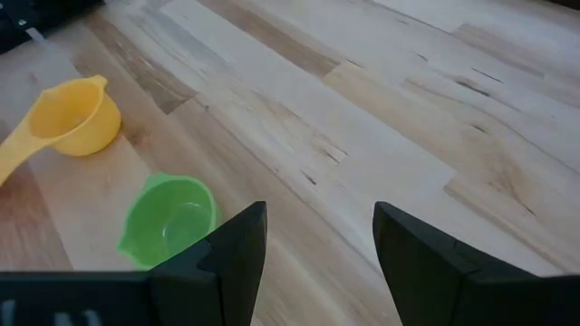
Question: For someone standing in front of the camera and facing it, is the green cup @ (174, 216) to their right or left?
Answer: Right

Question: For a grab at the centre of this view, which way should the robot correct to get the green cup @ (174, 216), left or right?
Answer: Left

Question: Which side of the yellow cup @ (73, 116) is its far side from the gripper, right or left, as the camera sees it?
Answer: Left

